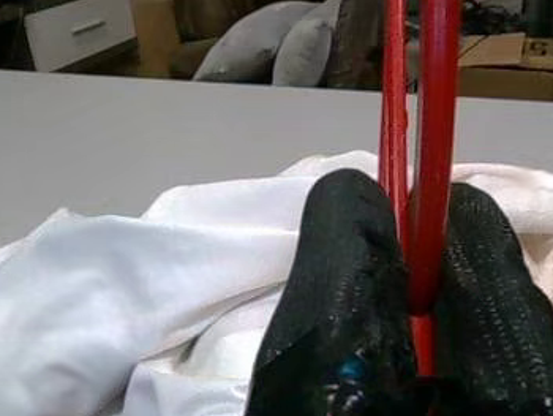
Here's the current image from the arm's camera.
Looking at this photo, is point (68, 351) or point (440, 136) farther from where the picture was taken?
My answer is point (68, 351).

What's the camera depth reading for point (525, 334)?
The camera is 61 mm from point (525, 334).

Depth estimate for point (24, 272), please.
Depth: 271 mm.

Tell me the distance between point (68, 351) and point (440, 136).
approx 207 mm

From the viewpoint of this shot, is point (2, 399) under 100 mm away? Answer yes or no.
no

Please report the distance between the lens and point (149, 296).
Its depth is about 242 mm.

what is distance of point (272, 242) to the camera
242 mm from the camera.

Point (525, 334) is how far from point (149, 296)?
Straight line: 196 mm.

